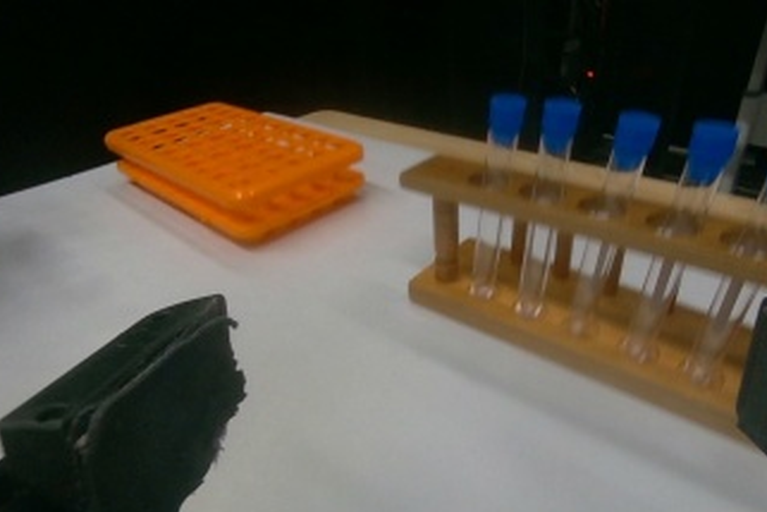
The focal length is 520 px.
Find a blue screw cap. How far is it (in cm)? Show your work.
Location: (715, 135)
Edges: (713, 120), (713, 180)
Size in pixels = 180 - 120 = 60 px
Actual size: about 2.2 cm
Distance from the camera = focal length * actual size / size in pixels = 520 * 2.2 / 60 = 19.1 cm
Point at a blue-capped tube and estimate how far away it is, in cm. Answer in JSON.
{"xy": [560, 118], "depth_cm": 22.4}
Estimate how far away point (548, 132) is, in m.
0.23
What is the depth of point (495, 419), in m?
0.24
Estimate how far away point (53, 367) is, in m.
0.29
